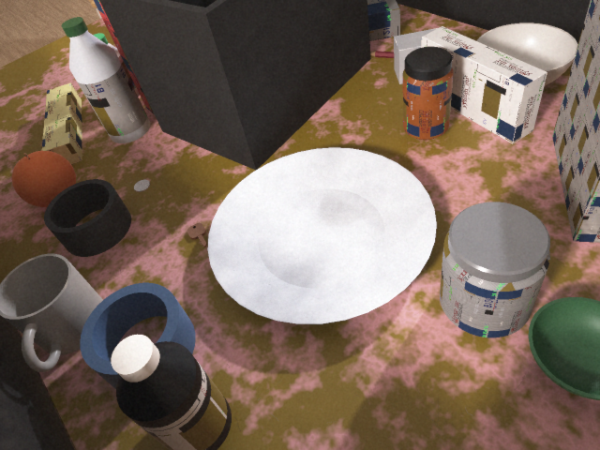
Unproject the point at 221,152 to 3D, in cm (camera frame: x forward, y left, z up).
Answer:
(68.2, 11.2, 10.4)

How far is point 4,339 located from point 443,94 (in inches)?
23.52

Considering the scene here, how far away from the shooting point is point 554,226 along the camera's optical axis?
0.513 m

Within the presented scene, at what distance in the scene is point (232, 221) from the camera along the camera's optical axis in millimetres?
577

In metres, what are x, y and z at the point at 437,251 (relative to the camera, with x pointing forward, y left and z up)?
(0.518, -0.149, -0.029)

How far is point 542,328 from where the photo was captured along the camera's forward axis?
0.429 meters

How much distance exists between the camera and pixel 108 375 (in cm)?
43.6

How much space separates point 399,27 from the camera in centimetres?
81.3

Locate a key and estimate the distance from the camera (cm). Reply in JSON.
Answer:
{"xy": [197, 232], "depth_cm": 59.3}

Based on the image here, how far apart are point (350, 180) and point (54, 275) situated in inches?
14.19

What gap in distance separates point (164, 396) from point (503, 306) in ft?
0.911

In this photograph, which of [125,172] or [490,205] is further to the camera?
[125,172]

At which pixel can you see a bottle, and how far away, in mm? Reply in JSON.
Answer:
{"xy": [105, 83], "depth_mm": 678}

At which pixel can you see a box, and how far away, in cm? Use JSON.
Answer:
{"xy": [491, 85], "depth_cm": 58.4}

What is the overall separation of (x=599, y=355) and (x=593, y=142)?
0.635 ft

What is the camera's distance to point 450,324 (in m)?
0.460

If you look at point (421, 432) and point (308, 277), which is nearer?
point (421, 432)

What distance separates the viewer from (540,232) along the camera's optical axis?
38.8 cm

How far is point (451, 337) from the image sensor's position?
0.451 metres
